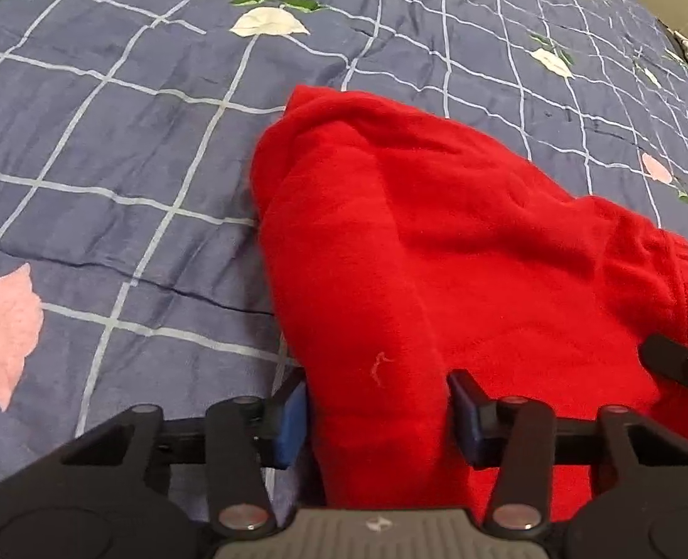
pixel [496, 113] depth from viewpoint (centimeters):
30.6
the blue checked bedspread near [93, 98] distance to camera (centimeters):
19.5
the red pants near [439, 247] observed depth (centimeters):
18.4
the red pants near [439, 247] ↔ the blue checked bedspread near [93, 98] distance (centimeters):
18.1
sensor-to-pixel [278, 140] distance (centimeters):
18.0
